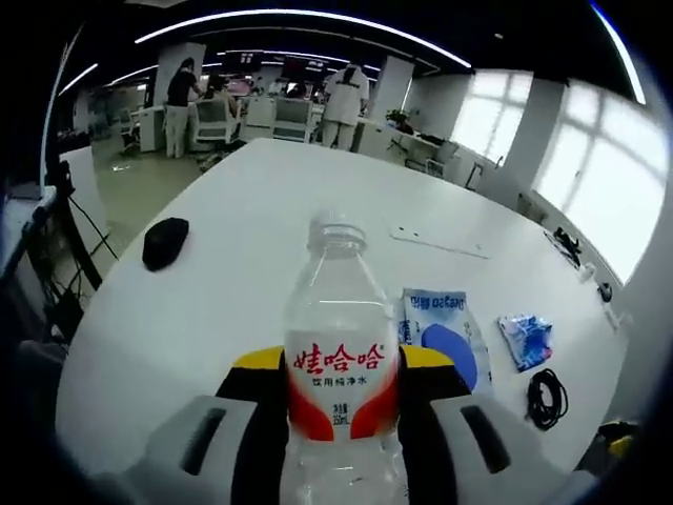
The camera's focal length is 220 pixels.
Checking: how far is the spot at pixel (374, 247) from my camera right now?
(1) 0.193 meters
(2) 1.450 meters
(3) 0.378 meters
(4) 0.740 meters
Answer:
3
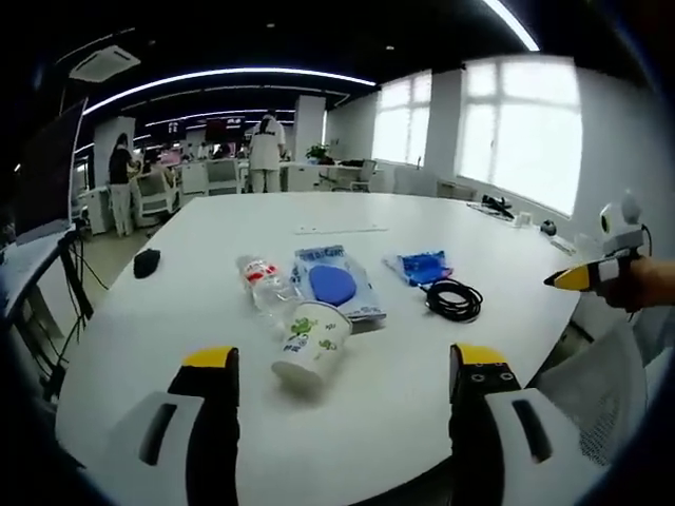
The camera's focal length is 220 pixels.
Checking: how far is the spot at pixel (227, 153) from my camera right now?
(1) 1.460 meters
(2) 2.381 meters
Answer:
2
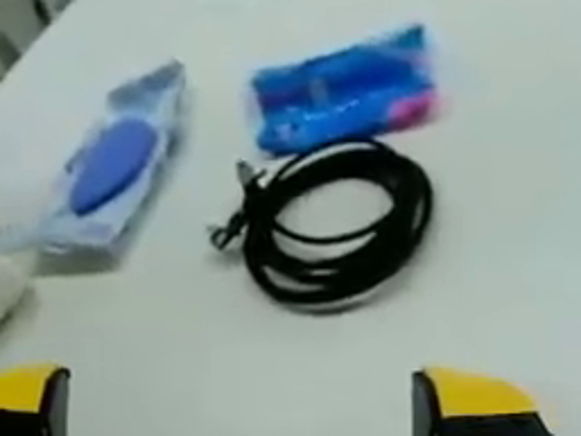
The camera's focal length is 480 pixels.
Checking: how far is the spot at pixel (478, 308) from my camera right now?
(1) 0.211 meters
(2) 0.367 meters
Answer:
1
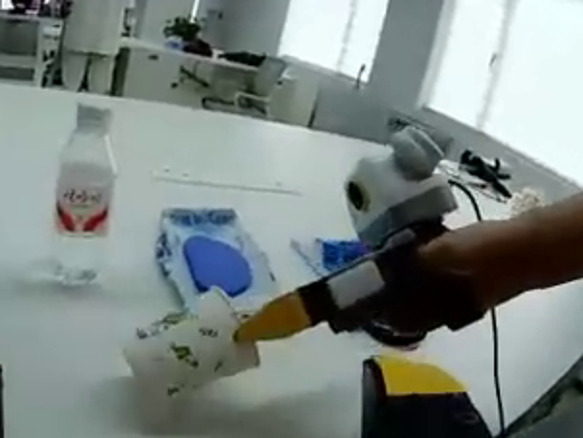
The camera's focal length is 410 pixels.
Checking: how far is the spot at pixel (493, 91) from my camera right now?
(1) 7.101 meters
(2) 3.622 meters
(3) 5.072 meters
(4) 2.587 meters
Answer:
4
